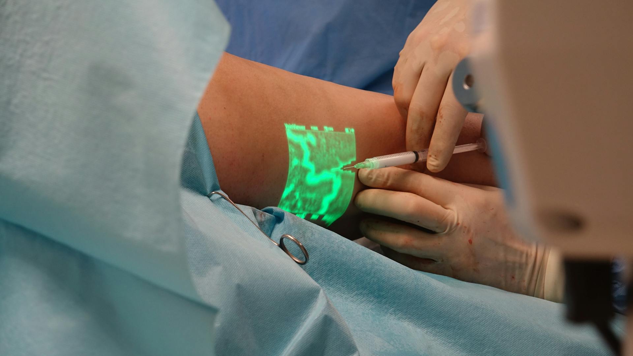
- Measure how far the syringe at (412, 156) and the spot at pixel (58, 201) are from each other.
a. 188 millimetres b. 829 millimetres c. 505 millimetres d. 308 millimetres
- d. 308 millimetres
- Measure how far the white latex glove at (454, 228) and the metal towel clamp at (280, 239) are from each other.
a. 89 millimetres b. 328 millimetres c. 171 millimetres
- c. 171 millimetres
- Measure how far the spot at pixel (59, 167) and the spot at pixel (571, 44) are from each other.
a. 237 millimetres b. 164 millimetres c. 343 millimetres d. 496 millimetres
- a. 237 millimetres
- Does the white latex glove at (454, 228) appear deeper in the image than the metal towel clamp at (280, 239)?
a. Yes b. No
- a. Yes
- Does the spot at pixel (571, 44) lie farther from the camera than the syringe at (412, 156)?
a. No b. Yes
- a. No
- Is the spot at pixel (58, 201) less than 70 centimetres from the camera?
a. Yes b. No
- a. Yes
